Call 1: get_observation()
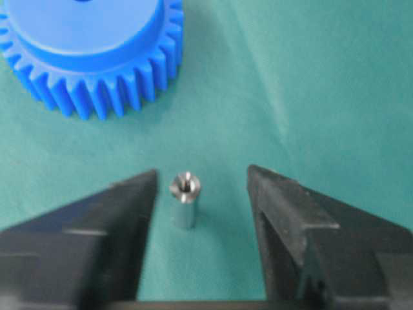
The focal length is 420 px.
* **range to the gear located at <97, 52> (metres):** 0.154
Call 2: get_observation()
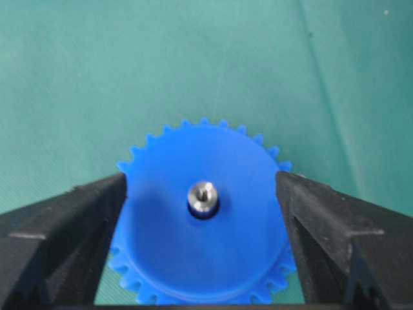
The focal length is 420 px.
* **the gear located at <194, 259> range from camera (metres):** 0.153
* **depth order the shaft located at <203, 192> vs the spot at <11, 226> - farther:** shaft located at <203, 192>
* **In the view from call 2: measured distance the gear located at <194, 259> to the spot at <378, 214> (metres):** 0.075
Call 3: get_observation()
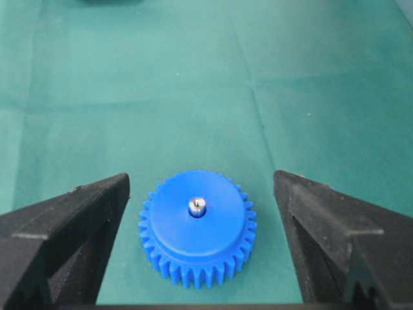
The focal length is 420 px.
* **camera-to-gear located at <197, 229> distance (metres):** 0.284
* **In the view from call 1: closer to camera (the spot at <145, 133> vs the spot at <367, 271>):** spot at <367, 271>
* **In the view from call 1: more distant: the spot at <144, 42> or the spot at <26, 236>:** spot at <144, 42>
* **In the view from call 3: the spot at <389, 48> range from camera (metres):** 0.447
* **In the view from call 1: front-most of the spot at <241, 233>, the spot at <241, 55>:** spot at <241, 233>
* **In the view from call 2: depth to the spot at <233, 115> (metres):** 0.213
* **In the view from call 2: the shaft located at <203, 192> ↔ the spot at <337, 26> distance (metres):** 0.133
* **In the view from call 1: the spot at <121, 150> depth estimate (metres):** 0.184
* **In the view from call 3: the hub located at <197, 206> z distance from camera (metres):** 0.290
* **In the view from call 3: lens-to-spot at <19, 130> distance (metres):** 0.395
